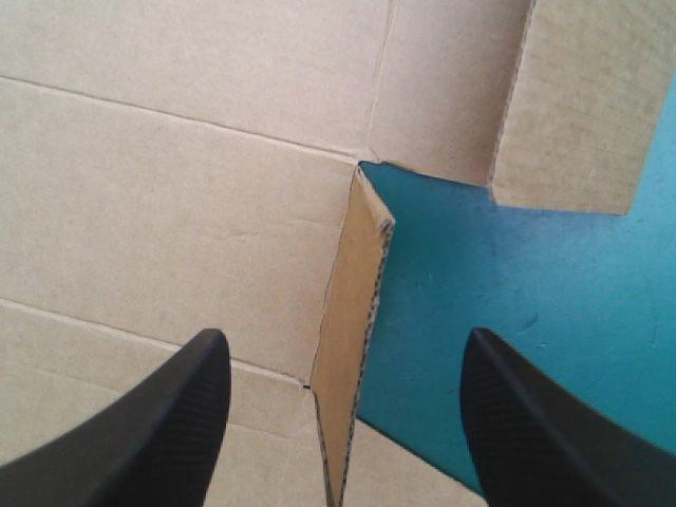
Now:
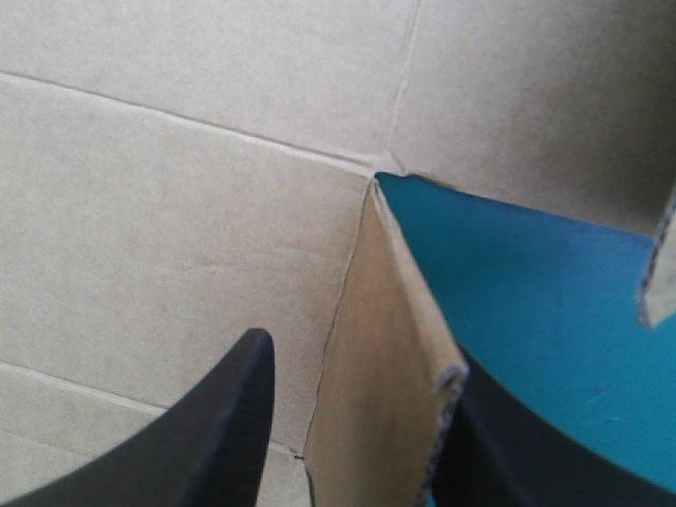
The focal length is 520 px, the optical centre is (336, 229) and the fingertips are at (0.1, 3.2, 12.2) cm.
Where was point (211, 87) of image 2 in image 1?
[244, 105]
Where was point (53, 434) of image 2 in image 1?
[114, 379]
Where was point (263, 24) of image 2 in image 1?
[281, 61]
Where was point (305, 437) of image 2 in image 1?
[311, 368]
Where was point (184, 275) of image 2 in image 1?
[221, 243]
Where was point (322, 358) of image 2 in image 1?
[323, 304]
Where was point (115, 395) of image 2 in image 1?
[166, 342]
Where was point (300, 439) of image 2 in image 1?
[307, 371]
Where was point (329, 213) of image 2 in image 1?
[326, 193]
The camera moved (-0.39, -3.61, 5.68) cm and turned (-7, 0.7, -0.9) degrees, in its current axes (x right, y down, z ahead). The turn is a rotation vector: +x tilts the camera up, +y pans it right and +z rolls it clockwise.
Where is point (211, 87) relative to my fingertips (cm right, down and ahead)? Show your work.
Match in image 1: (244, 105)
Lens distortion: small
Corrected for the turn = (244, 105) rotated by (7, -0.7, 0.9) degrees = (236, 34)
Shift in y = 34 - 87 = -53 px
Pixels from centre = 34 - 229 = -195 px
Depth = (focal length * move down - pixels from centre * move ahead) / shift = (520 * (-3.61) - (-195) * 5.68) / (-53) = (-1877.2 - (-1107.6)) / (-53) = -769.6 / (-53) = 14.5 cm
Right of the camera = (x - centre x) * depth / focal length = (211 - 336) * 14.5 / 520 = -3.5 cm
Down from the camera = (y - centre y) * depth / focal length = (87 - 229) * 14.5 / 520 = -4.0 cm
Offset = (right, down, depth) - fingertips = (-3.5, -4.0, 14.5) - (0.1, 3.2, 12.2) = (-3.6, -7.2, 2.3) cm
Between the fingers? no
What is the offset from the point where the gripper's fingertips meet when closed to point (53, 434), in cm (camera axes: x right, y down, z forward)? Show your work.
Match in image 1: (114, 379)
Lens distortion: small
Corrected for the turn = (114, 379) rotated by (7, -0.7, 0.9) degrees = (111, 309)
Shift in y = 309 - 434 = -125 px
Pixels from centre = 309 - 229 = 80 px
Depth = (focal length * move down - pixels from centre * move ahead) / shift = (520 * (-3.61) - 80 * 5.68) / (-125) = (-1877.2 - 454.4) / (-125) = -2331.6 / (-125) = 18.7 cm
Right of the camera = (x - centre x) * depth / focal length = (53 - 336) * 18.7 / 520 = -10.2 cm
Down from the camera = (y - centre y) * depth / focal length = (434 - 229) * 18.7 / 520 = 7.4 cm
Offset = (right, down, depth) - fingertips = (-10.2, 7.4, 18.7) - (0.1, 3.2, 12.2) = (-10.3, 4.2, 6.5) cm
Between the fingers? no
